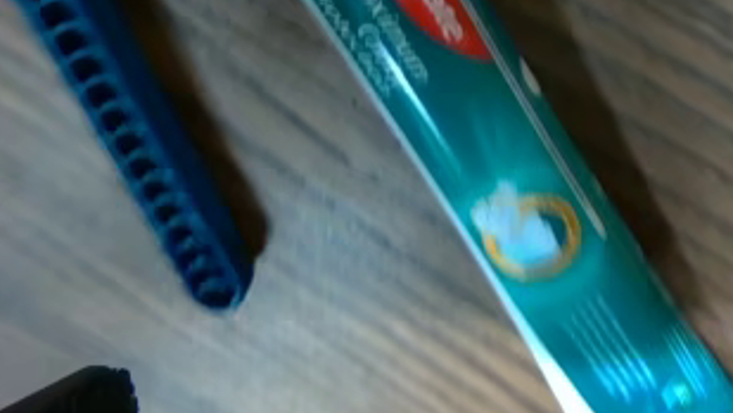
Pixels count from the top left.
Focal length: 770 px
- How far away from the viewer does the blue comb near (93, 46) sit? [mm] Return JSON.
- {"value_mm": 121}
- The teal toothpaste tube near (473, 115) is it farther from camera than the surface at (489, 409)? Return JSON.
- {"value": false}
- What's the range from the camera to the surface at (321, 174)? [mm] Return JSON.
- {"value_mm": 137}
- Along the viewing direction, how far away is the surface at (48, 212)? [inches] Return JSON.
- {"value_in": 6.0}
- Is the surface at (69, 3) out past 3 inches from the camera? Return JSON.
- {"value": true}
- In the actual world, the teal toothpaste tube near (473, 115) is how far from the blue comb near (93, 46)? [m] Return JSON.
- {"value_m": 0.058}
